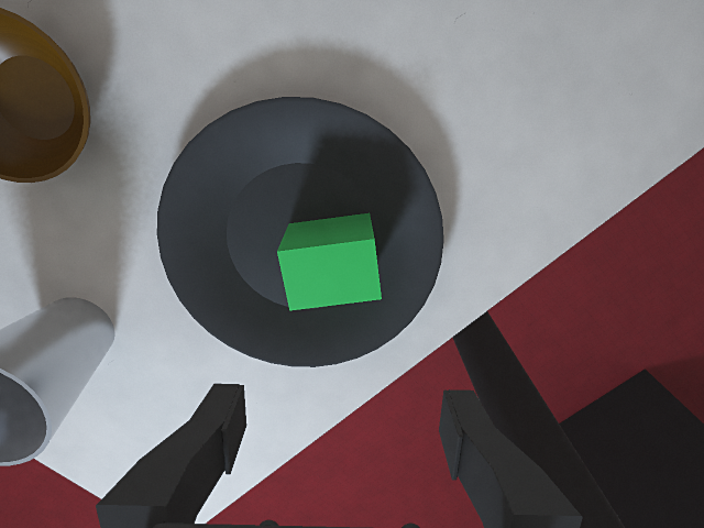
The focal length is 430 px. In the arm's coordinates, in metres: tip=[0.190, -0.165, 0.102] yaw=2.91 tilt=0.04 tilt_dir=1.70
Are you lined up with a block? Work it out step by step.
Block: pixel (329, 262)
Going straight down, the gripper lands at: (344, 282)
Offset right in the image ≈ -0.010 m
Offset up in the image ≈ 0.013 m
Image right, in the arm's axes = (cos(yaw), sin(yaw)) = (cos(2.91), sin(2.91)) = (-0.973, 0.230)
Image up, in the arm's axes = (-sin(yaw), cos(yaw)) = (-0.230, -0.973)
Move = offset right × image right + offset up × image up = -0.010 × (-0.973, 0.230) + 0.013 × (-0.230, -0.973) = (0.007, -0.015) m
New position = tip + move = (0.190, -0.165) + (0.007, -0.015) = (0.197, -0.180) m
Length of the move = √(0.007² + (-0.015)²) = 0.017 m
Lined up (within 0.02 m)? 0.017 < 0.02, so yes
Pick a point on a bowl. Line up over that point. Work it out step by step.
Bowl: pixel (37, 103)
Going straight down, the gripper lands at: (344, 282)
Offset right in the image ≈ -0.205 m
Offset up in the image ≈ 0.097 m
Image right, in the arm's axes = (cos(yaw), sin(yaw)) = (cos(2.91), sin(2.91)) = (-0.973, 0.230)
Image up, in the arm's axes = (-sin(yaw), cos(yaw)) = (-0.230, -0.973)
Move = offset right × image right + offset up × image up = -0.205 × (-0.973, 0.230) + 0.097 × (-0.230, -0.973) = (0.177, -0.142) m
New position = tip + move = (0.190, -0.165) + (0.177, -0.142) = (0.367, -0.307) m
Length of the move = √(0.177² + (-0.142)²) = 0.227 m
Lined up already (within 0.02 m)? 0.227 ≥ 0.02, so no
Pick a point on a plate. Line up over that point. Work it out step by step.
Plate: pixel (276, 188)
Going straight down, the gripper lands at: (344, 282)
Offset right in the image ≈ -0.051 m
Offset up in the image ≈ 0.045 m
Image right, in the arm's axes = (cos(yaw), sin(yaw)) = (cos(2.91), sin(2.91)) = (-0.973, 0.230)
Image up, in the arm's axes = (-sin(yaw), cos(yaw)) = (-0.230, -0.973)
Move = offset right × image right + offset up × image up = -0.051 × (-0.973, 0.230) + 0.045 × (-0.230, -0.973) = (0.039, -0.056) m
New position = tip + move = (0.190, -0.165) + (0.039, -0.056) = (0.229, -0.221) m
Length of the move = √(0.039² + (-0.056)²) = 0.068 m
Lined up already (within 0.02 m)? 0.068 ≥ 0.02, so no
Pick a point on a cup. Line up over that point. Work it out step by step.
Cup: pixel (47, 371)
Going straight down, the gripper lands at: (344, 282)
Offset right in the image ≈ -0.184 m
Offset up in the image ≈ -0.057 m
Image right, in the arm's axes = (cos(yaw), sin(yaw)) = (cos(2.91), sin(2.91)) = (-0.973, 0.230)
Image up, in the arm's axes = (-sin(yaw), cos(yaw)) = (-0.230, -0.973)
Move = offset right × image right + offset up × image up = -0.184 × (-0.973, 0.230) + (-0.057) × (-0.230, -0.973) = (0.192, 0.013) m
New position = tip + move = (0.190, -0.165) + (0.192, 0.013) = (0.382, -0.152) m
Length of the move = √(0.192² + 0.013²) = 0.192 m
Lined up already (within 0.02 m)? 0.192 ≥ 0.02, so no
